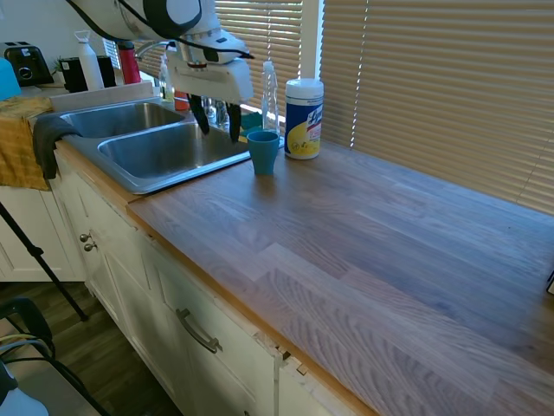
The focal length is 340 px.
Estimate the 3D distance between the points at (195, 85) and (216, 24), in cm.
12.5
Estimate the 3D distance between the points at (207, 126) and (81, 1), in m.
0.315
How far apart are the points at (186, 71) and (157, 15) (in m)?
0.188
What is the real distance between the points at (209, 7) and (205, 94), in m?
0.154
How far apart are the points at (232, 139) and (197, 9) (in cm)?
24.8
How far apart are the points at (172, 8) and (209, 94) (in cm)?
18.8
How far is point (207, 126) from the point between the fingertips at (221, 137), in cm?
4.3
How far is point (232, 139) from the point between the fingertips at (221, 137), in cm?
4.8
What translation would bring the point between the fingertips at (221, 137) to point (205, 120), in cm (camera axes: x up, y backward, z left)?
3.8, -0.1, 3.4
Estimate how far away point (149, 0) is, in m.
0.464
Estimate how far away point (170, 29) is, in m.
0.498
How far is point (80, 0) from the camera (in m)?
0.497
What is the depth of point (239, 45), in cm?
58.9
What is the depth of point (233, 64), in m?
0.589
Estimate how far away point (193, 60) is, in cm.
59.9
